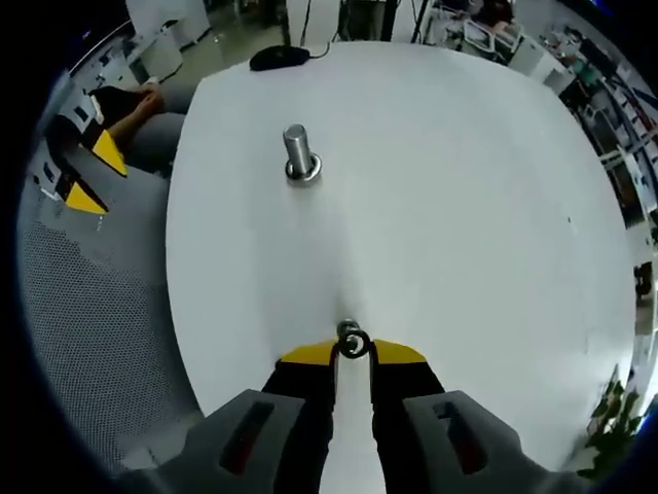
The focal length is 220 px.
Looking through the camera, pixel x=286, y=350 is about 0.178 metres away.
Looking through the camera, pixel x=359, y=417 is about 0.161 metres away.
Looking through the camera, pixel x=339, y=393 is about 0.168 metres away.
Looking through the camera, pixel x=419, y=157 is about 0.232 metres away.
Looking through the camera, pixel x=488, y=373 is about 0.171 metres away.
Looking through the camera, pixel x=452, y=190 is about 0.222 metres away.
